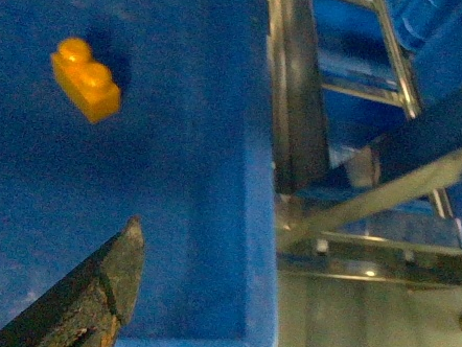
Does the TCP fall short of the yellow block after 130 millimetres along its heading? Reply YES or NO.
YES.
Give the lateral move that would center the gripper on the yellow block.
Left: 173 millimetres.
